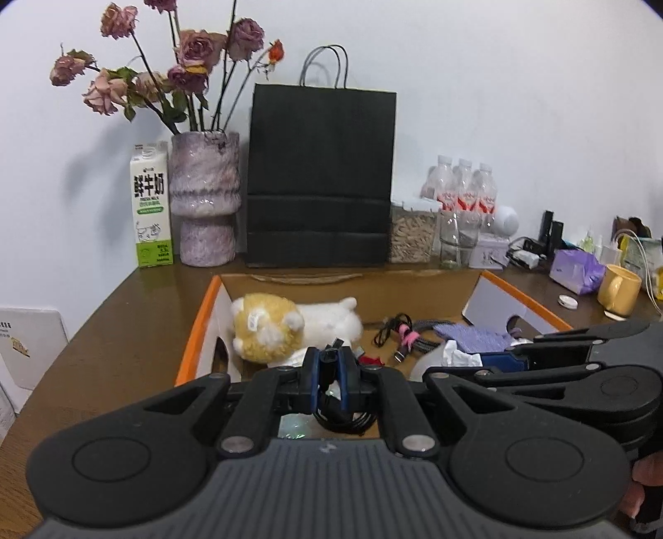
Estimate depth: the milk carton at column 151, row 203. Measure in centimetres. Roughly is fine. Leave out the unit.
49
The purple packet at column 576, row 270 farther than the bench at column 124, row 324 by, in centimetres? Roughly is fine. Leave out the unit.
17
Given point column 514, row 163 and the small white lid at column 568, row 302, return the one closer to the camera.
small white lid at column 568, row 302
